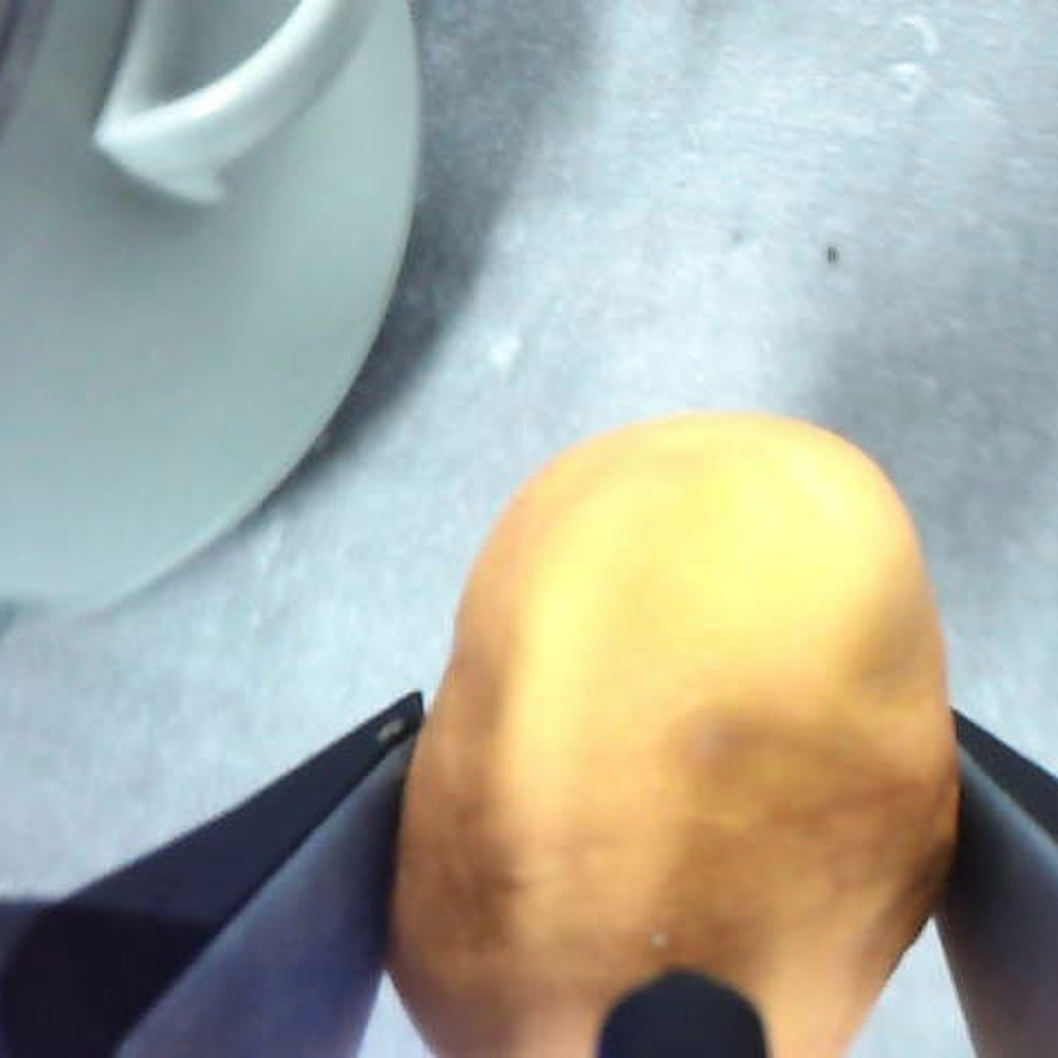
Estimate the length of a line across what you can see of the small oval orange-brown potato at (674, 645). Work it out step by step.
True size ≈ 5.3 cm
Opposite edges: (674, 419), (674, 966)
Size in pixels = 966 − 419 = 547 px
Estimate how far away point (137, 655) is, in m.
0.271
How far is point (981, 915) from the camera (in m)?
0.105
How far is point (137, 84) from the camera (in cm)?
14.4
